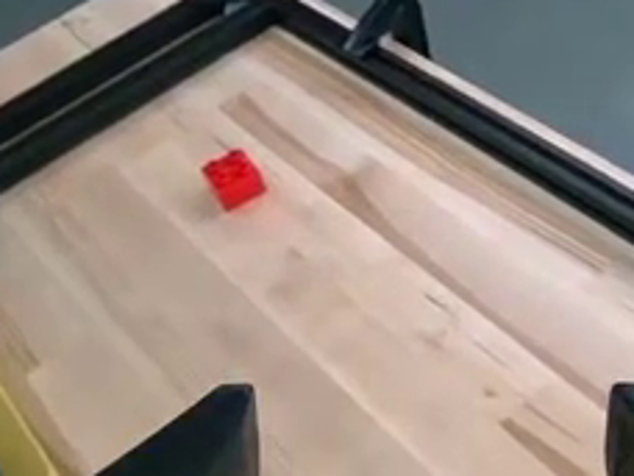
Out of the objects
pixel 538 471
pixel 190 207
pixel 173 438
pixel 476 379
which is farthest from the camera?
pixel 190 207

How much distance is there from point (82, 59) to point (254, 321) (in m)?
0.33

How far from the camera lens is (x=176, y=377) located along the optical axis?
20.95 inches

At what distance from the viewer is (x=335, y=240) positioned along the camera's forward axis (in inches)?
22.83

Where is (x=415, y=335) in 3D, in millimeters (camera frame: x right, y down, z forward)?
(57, 56, 515)

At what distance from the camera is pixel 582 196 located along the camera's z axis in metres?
0.55

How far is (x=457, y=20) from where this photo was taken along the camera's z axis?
224.6 centimetres

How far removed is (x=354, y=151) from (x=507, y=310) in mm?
180

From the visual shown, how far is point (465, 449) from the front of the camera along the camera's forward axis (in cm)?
45.8

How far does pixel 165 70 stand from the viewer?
737mm

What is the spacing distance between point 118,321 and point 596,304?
0.29m

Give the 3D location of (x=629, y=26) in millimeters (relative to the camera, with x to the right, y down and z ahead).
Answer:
(730, -491, 2082)

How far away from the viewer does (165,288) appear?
0.58m

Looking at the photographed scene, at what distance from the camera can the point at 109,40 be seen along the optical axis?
31.69 inches

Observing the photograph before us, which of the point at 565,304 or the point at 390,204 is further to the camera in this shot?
the point at 390,204

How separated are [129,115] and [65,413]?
27.5 cm

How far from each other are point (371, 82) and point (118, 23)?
27.0 cm

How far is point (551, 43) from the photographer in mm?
2105

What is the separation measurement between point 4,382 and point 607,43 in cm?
181.1

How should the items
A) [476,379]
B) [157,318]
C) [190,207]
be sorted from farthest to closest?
[190,207] > [157,318] > [476,379]

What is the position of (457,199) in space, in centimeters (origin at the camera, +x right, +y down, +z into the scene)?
(9.1, -2.5, 58.1)

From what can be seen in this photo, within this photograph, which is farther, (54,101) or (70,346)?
(54,101)

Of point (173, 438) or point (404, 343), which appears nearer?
point (173, 438)
